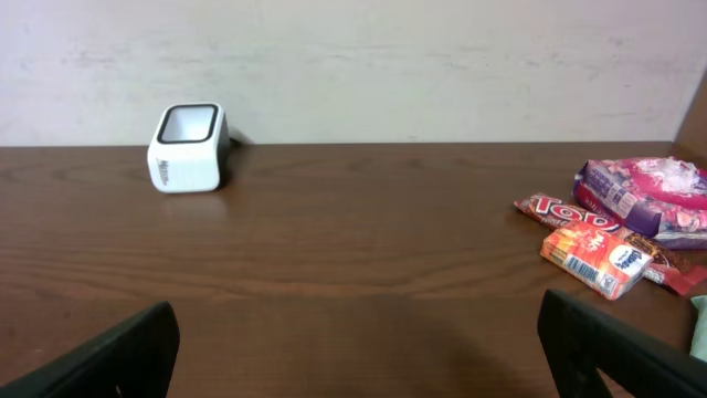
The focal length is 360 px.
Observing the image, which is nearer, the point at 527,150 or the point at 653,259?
the point at 653,259

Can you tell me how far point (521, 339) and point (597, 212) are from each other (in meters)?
0.214

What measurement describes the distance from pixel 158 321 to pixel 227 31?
524mm

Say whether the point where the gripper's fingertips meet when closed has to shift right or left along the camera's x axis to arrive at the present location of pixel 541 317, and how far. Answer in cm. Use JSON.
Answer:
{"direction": "right", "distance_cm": 5.1}

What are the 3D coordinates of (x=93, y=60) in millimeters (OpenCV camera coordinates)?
(-388, -207, 536)

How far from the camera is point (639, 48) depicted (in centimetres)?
53.8

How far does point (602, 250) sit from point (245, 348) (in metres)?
0.325

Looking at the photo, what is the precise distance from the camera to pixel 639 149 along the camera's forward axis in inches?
23.03

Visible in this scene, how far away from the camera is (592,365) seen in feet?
0.254

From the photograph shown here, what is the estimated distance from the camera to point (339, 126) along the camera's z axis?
0.599 meters

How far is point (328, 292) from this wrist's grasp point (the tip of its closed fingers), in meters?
0.239

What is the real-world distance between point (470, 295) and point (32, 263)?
433 millimetres

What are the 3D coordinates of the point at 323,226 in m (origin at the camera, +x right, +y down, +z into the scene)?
(-0.031, 0.033, 0.414)

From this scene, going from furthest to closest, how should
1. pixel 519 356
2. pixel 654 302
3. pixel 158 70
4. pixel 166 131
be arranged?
pixel 158 70 → pixel 166 131 → pixel 654 302 → pixel 519 356

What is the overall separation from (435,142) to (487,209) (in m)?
0.208

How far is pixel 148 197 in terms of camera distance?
47.2cm

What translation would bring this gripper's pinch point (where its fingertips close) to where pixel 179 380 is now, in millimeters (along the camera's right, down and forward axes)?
(-122, 97, 160)

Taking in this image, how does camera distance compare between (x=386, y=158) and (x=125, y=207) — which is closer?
(x=125, y=207)

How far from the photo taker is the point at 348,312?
12.10 inches

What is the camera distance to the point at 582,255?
33.1cm

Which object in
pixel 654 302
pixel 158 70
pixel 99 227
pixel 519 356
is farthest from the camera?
pixel 158 70

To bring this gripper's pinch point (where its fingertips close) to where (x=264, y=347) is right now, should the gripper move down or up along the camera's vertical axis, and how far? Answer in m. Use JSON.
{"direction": "down", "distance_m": 0.082}

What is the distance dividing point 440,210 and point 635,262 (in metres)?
0.194

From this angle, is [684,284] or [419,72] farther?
[419,72]

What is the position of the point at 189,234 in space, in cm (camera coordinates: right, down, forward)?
(-18.1, 4.2, 40.1)

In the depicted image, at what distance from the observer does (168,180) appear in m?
0.464

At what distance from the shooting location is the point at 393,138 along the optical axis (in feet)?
2.007
